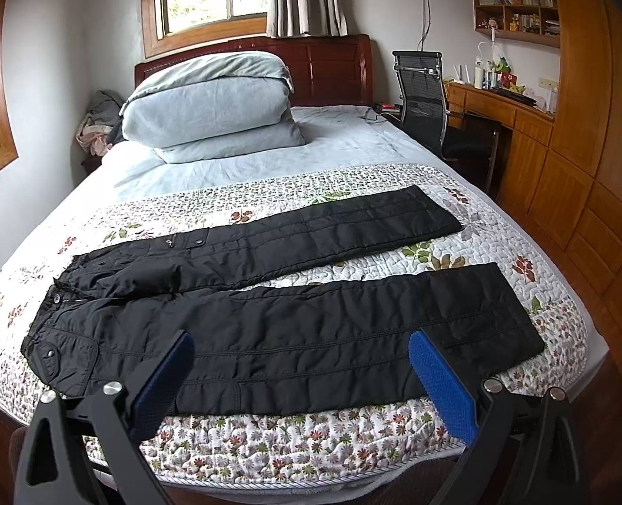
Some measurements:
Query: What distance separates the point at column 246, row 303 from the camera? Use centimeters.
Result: Estimated at 41.1 cm.
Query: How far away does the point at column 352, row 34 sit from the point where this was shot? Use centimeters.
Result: The camera is 150.2 cm from the point at column 352, row 34.
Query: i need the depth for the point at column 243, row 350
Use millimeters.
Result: I'd say 346 mm.
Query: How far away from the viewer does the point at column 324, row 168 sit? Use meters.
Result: The camera is 0.861 m from the point at column 324, row 168.
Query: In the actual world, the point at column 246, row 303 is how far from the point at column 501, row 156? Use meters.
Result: Close to 1.896 m.
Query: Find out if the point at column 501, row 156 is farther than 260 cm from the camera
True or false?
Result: False.
